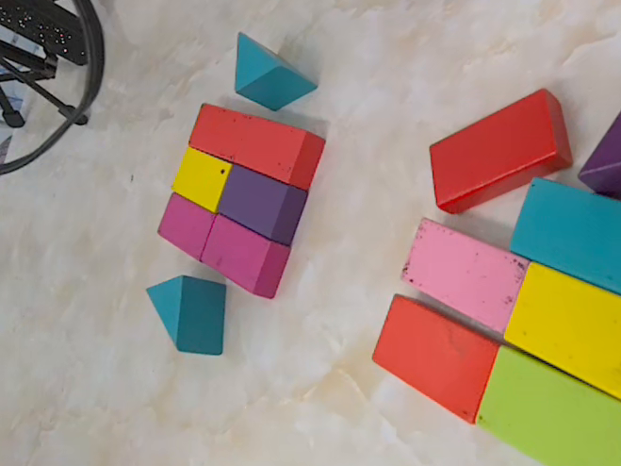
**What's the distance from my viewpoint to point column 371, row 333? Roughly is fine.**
About 0.31m from the camera.

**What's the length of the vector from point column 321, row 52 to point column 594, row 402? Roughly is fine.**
My estimate is 0.26m.

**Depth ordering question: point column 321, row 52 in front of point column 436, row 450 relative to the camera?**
no

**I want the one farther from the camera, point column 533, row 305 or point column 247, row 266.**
That's point column 247, row 266.

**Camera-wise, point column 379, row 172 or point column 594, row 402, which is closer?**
Should be point column 594, row 402.

